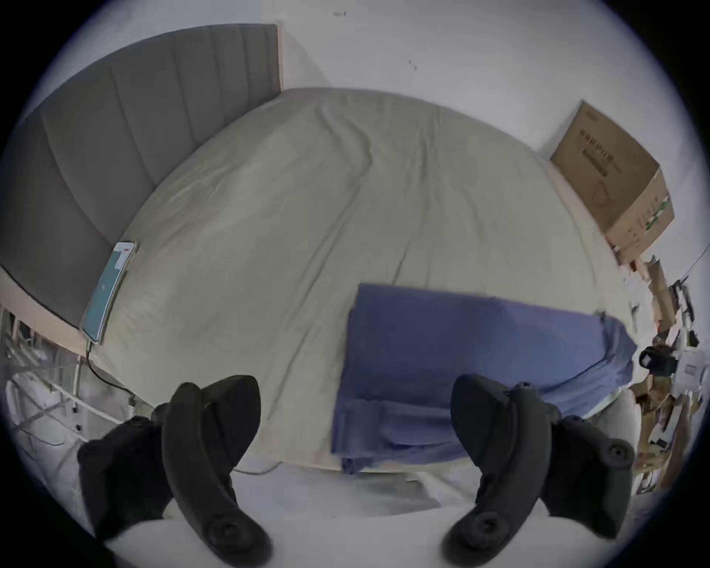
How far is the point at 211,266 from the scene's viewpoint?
0.208 metres

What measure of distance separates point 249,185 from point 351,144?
21.2 centimetres

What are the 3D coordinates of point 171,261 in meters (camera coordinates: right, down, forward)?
(-0.241, -0.031, 0.205)

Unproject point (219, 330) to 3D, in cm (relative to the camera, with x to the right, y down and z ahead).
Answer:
(-13.5, 4.5, 17.8)

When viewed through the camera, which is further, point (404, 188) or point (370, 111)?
point (370, 111)

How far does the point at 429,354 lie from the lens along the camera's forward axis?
184 mm

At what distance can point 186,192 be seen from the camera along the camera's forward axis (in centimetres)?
26.9

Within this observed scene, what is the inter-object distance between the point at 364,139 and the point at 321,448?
1.634ft

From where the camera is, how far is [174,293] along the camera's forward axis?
187mm

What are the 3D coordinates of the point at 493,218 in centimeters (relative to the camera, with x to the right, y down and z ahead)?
(23.4, -11.3, 29.7)

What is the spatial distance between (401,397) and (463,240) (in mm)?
217

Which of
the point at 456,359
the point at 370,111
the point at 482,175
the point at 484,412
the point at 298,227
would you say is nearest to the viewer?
the point at 484,412

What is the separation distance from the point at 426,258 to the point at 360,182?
15.5cm

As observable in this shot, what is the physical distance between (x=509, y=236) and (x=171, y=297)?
490 millimetres

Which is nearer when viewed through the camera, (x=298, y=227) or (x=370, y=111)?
(x=298, y=227)

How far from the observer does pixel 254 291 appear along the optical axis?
20.0 centimetres

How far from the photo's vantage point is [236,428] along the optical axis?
0.063m

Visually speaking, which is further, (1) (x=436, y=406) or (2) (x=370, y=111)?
(2) (x=370, y=111)

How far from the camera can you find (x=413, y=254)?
9.44 inches

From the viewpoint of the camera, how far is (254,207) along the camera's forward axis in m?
0.255

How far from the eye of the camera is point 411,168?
330 mm

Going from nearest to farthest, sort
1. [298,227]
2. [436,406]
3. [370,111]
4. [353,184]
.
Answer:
[436,406] < [298,227] < [353,184] < [370,111]

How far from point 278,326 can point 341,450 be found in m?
0.126
